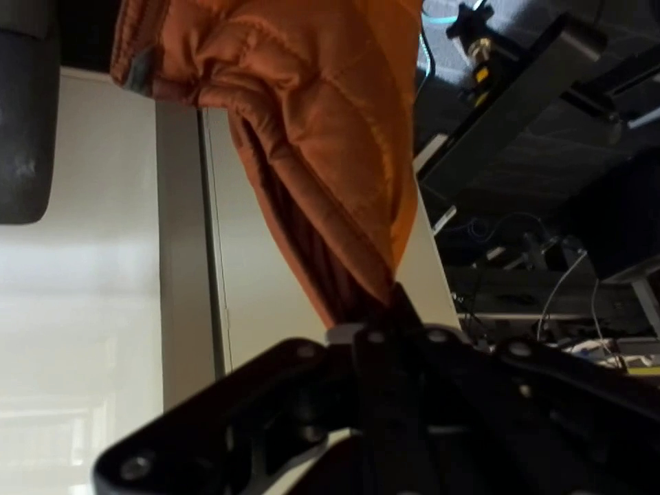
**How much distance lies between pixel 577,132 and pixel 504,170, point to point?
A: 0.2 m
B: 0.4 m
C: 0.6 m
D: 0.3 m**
B: 0.4 m

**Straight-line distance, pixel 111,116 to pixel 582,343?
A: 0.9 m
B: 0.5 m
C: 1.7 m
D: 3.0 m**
D: 3.0 m

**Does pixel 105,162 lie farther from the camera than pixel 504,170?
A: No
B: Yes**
A: No

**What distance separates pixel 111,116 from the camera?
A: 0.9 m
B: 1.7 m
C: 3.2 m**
B: 1.7 m

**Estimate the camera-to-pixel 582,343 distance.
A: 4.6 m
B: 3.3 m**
B: 3.3 m

